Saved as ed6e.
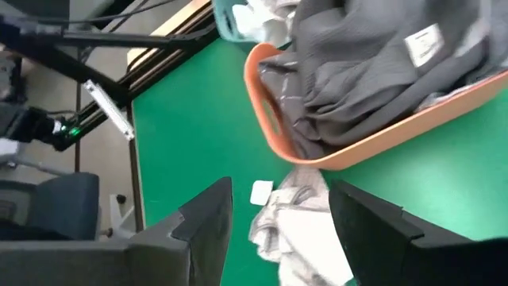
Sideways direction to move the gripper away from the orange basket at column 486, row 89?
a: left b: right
a

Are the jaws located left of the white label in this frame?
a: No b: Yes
b

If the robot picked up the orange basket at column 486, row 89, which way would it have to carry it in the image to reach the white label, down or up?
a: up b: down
a

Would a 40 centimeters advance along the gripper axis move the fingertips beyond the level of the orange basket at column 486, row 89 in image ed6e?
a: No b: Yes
b

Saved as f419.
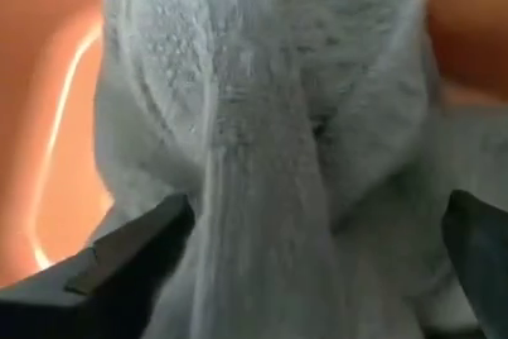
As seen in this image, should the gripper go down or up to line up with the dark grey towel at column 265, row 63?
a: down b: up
b

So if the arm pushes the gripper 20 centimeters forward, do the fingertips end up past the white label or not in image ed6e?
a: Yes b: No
a

